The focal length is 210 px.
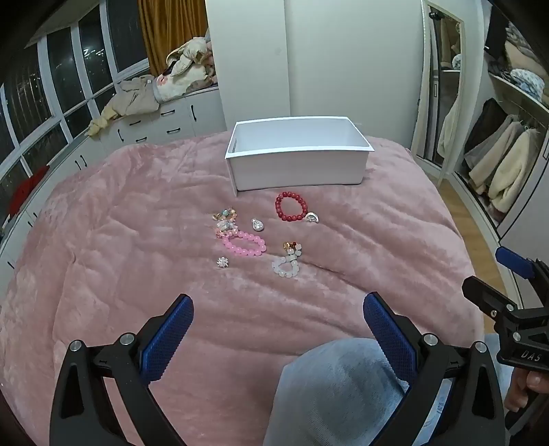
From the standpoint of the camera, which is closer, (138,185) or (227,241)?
(227,241)

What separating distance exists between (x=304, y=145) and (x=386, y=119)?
3.379 ft

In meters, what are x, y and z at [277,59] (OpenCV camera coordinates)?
(0.006, -0.888, 0.782)

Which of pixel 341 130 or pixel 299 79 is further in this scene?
pixel 299 79

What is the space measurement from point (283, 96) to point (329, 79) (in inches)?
12.46

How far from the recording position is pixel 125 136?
1362 millimetres

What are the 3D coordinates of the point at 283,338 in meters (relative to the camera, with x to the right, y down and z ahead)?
(0.010, 0.138, 0.261)

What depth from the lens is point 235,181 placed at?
1.397ft

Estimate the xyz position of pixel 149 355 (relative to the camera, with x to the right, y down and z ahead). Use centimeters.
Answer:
(-4.7, 4.5, 5.9)

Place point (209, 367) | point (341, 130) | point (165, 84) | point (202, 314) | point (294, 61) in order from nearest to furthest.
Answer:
point (209, 367)
point (202, 314)
point (341, 130)
point (294, 61)
point (165, 84)

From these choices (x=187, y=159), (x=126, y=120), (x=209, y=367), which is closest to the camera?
(x=209, y=367)

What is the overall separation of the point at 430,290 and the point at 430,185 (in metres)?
0.289

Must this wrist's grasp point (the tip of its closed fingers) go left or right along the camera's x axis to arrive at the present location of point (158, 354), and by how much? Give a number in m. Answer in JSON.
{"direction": "left", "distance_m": 0.047}

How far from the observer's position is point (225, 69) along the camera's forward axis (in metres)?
0.821

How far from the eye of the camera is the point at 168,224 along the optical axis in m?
0.410

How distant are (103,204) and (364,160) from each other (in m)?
0.691

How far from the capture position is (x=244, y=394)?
21.7cm

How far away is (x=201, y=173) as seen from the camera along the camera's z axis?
1.664 feet

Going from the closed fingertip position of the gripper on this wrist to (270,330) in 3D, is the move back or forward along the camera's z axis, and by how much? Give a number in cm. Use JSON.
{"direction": "forward", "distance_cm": 13.9}

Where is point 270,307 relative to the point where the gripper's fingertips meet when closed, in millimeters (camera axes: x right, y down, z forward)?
(-9, 67, 159)

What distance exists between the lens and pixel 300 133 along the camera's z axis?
1.617 ft

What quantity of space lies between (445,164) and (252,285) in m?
1.735

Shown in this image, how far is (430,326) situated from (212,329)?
32.4cm

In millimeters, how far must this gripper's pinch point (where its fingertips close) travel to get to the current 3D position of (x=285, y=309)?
170

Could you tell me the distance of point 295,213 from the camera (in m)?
0.404

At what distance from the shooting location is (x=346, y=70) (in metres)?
0.886

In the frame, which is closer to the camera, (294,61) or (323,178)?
(323,178)
